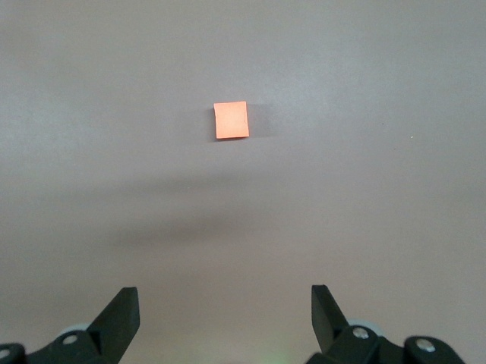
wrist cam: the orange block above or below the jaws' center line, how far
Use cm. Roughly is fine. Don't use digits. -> fourteen centimetres up
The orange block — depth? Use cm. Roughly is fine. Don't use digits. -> fifty-four centimetres
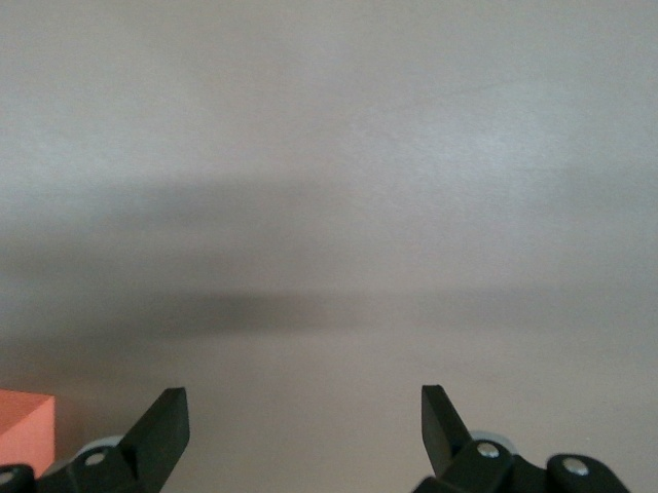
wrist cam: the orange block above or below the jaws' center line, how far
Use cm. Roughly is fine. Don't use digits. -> eight centimetres down
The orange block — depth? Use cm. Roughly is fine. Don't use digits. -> thirty centimetres
